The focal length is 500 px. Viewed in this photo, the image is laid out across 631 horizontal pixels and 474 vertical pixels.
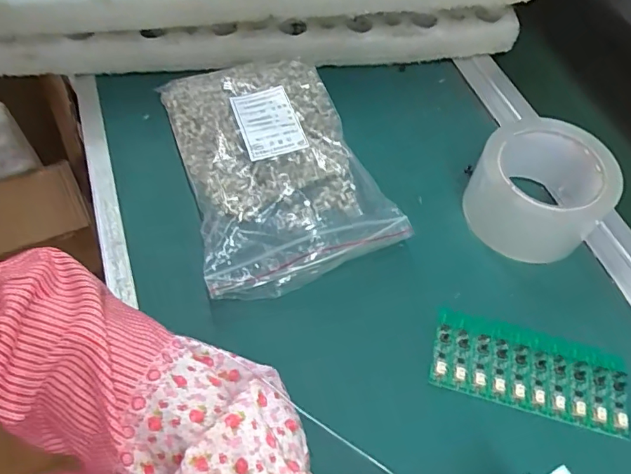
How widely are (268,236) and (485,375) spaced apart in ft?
0.64

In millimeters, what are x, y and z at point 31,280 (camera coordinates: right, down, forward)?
(-173, 26, 304)

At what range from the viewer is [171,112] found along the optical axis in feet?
1.58

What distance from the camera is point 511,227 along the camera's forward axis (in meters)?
0.42

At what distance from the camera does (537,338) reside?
0.38 meters

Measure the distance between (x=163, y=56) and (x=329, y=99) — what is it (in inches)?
7.09

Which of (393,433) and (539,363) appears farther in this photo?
(393,433)

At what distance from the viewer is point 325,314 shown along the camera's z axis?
1.307ft

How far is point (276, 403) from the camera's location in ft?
0.98

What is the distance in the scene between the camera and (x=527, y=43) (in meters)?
0.56

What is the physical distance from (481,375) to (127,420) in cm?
23.5

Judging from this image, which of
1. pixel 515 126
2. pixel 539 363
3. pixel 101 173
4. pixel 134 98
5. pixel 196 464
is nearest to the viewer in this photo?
pixel 196 464

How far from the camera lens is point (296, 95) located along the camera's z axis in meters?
0.48

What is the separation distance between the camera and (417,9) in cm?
50.9

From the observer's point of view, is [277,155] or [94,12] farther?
[94,12]

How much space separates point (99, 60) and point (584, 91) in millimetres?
571

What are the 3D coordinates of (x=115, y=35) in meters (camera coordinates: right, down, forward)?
(-0.199, -0.200, 0.500)

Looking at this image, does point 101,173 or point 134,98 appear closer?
point 101,173

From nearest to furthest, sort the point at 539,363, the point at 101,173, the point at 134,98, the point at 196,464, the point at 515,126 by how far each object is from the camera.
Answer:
1. the point at 196,464
2. the point at 539,363
3. the point at 515,126
4. the point at 101,173
5. the point at 134,98

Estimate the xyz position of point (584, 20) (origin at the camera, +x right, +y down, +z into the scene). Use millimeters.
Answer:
(289, -232, 539)

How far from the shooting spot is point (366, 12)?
1.647 ft

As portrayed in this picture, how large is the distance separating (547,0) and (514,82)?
0.11 meters
